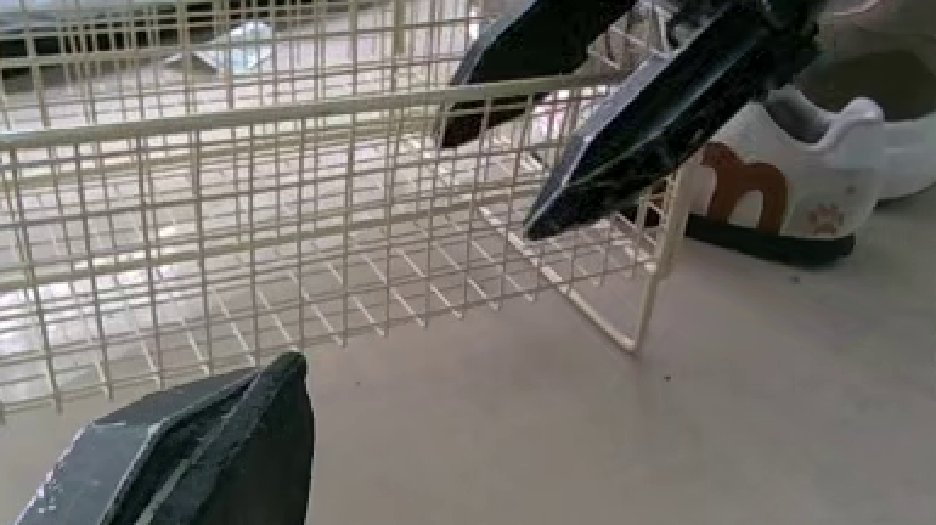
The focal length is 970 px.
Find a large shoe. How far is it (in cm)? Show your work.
Location: (791, 178)
Edges: (774, 258), (800, 94)
Size in the image = √((800 − 774)² + (258 − 94)²) = 166 px
Real size ≈ 7.2 cm
Distance from the camera = focal length × real size ÷ size in the image = 970 × 7.2 ÷ 166 = 42.1 cm
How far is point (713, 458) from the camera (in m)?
0.295
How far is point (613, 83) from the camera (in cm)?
29.7
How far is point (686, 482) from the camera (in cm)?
28.4
